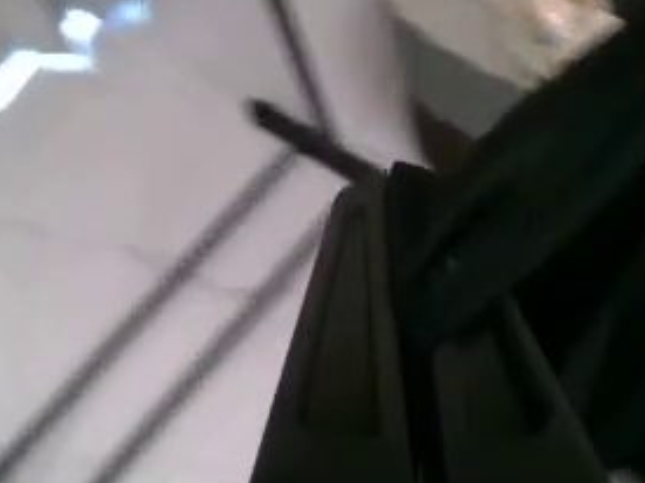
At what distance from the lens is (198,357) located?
1121 mm

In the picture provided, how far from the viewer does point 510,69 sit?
31.63 inches

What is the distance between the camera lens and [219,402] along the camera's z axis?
3.533 ft

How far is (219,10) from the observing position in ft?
4.928

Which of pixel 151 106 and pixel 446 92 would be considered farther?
pixel 151 106

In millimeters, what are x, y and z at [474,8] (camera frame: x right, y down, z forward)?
(157, -239, 769)

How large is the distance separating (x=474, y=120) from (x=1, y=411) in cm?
81.4

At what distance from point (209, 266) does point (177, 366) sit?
16.8 cm

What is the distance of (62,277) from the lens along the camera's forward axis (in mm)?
1253

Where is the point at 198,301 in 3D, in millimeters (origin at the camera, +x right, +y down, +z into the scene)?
(-189, 91, 1168)

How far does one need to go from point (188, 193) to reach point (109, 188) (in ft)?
0.512

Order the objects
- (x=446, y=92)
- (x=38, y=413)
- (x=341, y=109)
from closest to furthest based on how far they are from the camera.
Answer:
(x=446, y=92)
(x=38, y=413)
(x=341, y=109)

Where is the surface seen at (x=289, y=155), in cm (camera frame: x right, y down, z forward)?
(-5.4, -14.4, 127.1)

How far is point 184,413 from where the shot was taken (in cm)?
108.0

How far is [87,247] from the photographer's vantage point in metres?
1.273

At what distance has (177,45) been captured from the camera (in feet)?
4.849

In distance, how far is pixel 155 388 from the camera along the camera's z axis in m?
1.110

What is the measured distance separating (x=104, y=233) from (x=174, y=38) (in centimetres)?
44.7

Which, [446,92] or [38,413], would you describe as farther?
[38,413]

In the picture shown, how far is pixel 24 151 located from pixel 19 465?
60.2 cm

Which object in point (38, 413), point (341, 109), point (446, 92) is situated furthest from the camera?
point (341, 109)

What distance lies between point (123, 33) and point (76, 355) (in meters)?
0.700
